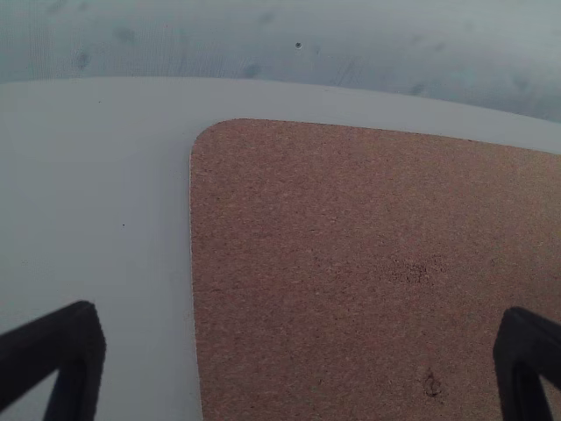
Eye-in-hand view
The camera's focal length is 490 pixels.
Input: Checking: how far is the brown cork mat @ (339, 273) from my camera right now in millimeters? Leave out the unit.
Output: 267
